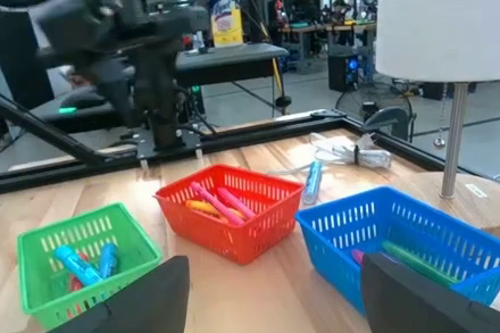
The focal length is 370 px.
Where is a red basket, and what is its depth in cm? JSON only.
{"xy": [269, 193], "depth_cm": 45.2}
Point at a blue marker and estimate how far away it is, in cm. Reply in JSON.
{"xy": [80, 267], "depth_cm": 35.7}
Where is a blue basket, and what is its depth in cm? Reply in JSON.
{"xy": [377, 216], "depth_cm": 38.7}
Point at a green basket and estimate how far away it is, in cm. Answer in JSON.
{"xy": [107, 225], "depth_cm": 42.9}
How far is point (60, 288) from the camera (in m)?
0.393
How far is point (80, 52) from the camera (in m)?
0.355
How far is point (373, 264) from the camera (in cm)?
9.7
